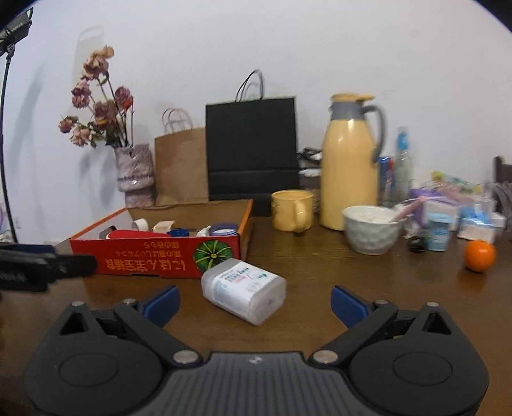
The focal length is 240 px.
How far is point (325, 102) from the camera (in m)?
0.63
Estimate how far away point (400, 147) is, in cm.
60.6
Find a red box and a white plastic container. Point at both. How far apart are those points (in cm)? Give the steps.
Red box: at (153, 259), depth ≈ 34.1 cm
White plastic container: at (244, 289), depth ≈ 24.8 cm
Gap in the image plane ≈ 14.7 cm
Depth gap = 34.1 - 24.8 = 9.3 cm
Distance = sqrt(gap in the image plane^2 + depth gap^2) = sqrt(14.7^2 + 9.3^2) = 17.4 cm
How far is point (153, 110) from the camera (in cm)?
70.4
